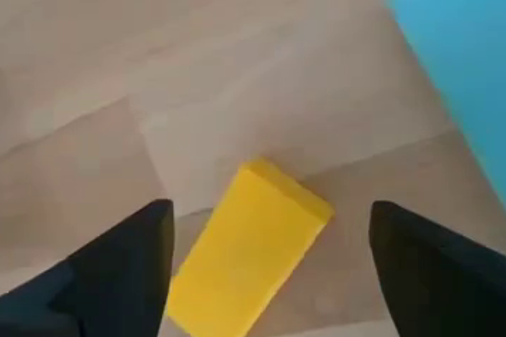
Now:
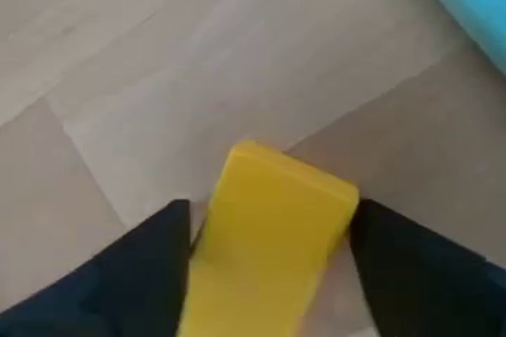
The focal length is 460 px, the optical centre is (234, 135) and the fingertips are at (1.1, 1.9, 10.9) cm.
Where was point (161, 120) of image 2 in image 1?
[210, 133]
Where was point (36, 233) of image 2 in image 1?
[101, 196]
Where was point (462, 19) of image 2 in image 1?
[449, 110]
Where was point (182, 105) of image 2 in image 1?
[228, 126]
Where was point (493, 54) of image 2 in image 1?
[468, 141]
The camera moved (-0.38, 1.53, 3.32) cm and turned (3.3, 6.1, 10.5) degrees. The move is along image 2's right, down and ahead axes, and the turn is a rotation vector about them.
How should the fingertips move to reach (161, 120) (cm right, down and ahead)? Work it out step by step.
In image 1: (210, 133)
Lens distortion: small
Without the rotation = (210, 133) rotated by (-3.3, -6.1, -10.5) degrees = (163, 169)
Parallax in y = 169 - 120 = 49 px
Pixels from centre = 169 - 135 = 34 px
Depth = (focal length * move down - pixels from centre * move ahead) / parallax = (460 * 1.53 - 34 * 3.32) / 49 = (703.8 - 112.88) / 49 = 590.92 / 49 = 12.1 cm
Right of the camera = (x - centre x) * depth / focal length = (161 - 234) * 12.1 / 460 = -1.9 cm
Down from the camera = (y - centre y) * depth / focal length = (120 - 135) * 12.1 / 460 = -0.4 cm
From the fingertips = (right, down, depth) - fingertips = (-1.9, -0.4, 12.1) - (1.1, 1.9, 10.9) = (-3.0, -2.3, 1.2) cm
Between the fingers? no
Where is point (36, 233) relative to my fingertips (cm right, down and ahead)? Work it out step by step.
In image 1: (101, 196)
Lens distortion: small, but the shift is too small to rely on once the turn is undone
Depth: about 13.9 cm
Right of the camera = (x - centre x) * depth / focal length = (36 - 234) * 13.9 / 460 = -6.0 cm
Down from the camera = (y - centre y) * depth / focal length = (233 - 135) * 13.9 / 460 = 3.0 cm
From the fingertips = (right, down, depth) - fingertips = (-6.0, 3.0, 13.9) - (1.1, 1.9, 10.9) = (-7.1, 1.1, 3.0) cm
Between the fingers? no
